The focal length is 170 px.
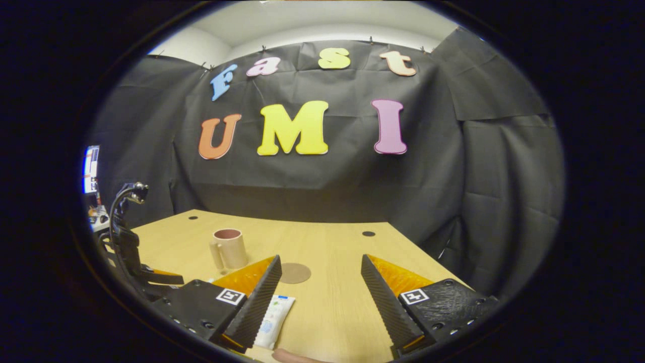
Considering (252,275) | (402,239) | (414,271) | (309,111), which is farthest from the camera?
(309,111)

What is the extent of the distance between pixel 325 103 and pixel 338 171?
1.383 feet

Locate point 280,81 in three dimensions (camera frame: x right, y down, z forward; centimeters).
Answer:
(-26.2, -72.9, 77.1)

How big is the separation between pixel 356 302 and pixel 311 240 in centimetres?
33.8

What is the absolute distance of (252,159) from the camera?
74.3 centimetres

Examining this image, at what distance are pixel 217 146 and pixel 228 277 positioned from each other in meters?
0.93

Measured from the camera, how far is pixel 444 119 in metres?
0.61

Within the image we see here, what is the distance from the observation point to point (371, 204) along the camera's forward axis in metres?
0.73

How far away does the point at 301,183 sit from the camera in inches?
28.91

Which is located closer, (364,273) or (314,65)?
(364,273)

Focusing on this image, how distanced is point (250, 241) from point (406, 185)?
2.358ft

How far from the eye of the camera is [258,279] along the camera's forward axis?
0.311 feet

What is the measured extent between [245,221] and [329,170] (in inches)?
19.19

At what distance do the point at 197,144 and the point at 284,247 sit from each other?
909 mm

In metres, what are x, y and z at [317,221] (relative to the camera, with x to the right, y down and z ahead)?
(-0.030, 0.196, 0.760)

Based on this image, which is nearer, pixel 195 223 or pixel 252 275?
pixel 252 275

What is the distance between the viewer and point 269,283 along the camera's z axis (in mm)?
100

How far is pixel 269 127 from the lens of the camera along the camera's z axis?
0.76 metres

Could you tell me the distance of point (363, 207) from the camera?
2.425 feet

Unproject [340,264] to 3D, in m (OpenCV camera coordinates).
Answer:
(0.047, 0.246, 0.396)

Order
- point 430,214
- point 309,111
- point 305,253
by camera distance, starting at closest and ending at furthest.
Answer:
point 305,253, point 430,214, point 309,111

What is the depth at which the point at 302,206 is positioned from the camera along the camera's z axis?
2.458ft

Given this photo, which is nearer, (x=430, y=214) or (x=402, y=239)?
(x=402, y=239)
